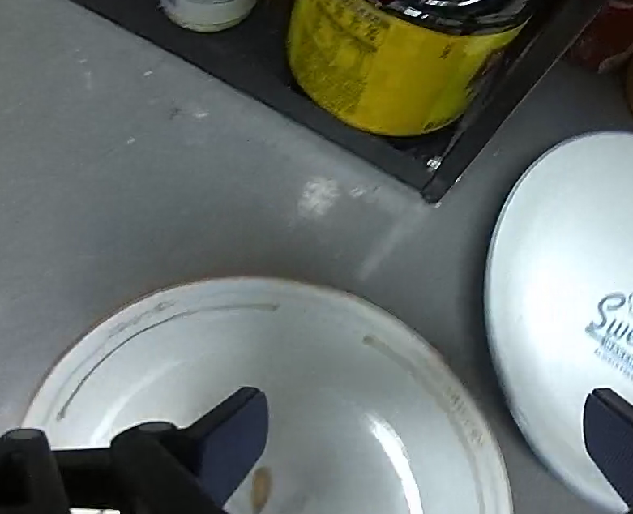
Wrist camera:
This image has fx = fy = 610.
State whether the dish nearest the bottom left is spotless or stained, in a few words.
Stained with brownish marks
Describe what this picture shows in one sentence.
A gripper's dark fingers reach over two pale round dishes on a grey surface, with a yellow container with a dark top sitting in a black tray or shelf behind them.
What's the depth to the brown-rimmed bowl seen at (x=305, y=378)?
24.4 centimeters
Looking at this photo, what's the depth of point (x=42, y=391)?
20.7 centimeters
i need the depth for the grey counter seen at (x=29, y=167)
26.7 centimeters
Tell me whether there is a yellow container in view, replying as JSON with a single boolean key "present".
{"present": true}
